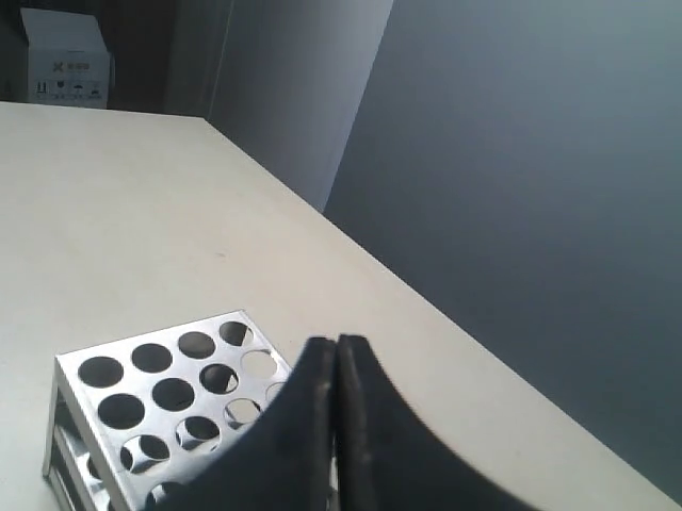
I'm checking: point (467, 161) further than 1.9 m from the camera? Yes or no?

no

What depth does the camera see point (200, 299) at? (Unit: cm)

about 48 cm

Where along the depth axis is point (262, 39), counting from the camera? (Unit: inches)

about 53 in

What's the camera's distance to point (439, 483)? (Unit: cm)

about 6 cm

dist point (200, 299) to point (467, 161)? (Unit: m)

about 0.57 m

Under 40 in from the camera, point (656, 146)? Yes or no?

yes

